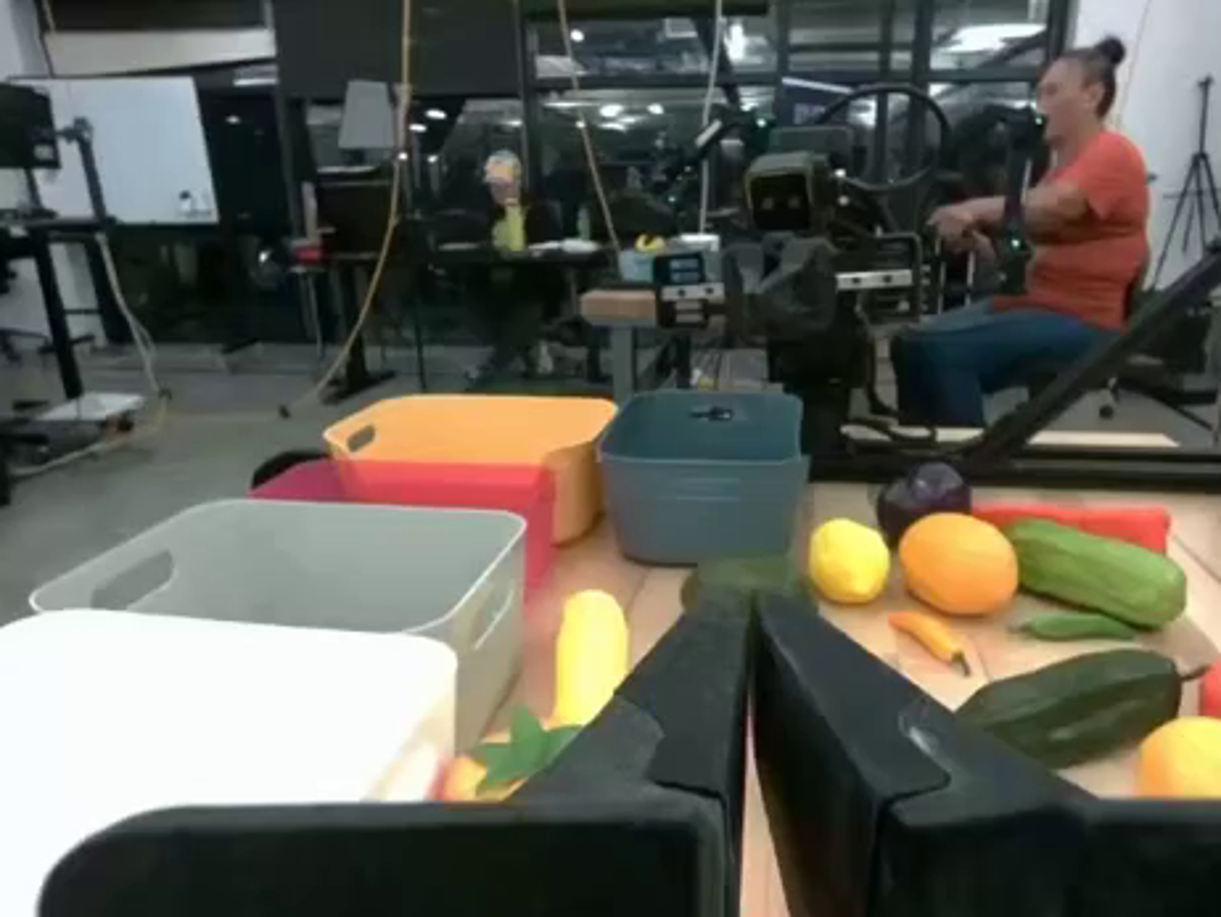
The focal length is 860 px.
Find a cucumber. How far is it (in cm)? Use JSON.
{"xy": [1069, 712], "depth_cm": 37.7}
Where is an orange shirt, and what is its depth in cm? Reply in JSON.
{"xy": [1092, 257], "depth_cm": 223.2}
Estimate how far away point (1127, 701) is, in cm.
38.4
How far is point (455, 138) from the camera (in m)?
4.050
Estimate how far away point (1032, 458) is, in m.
0.750
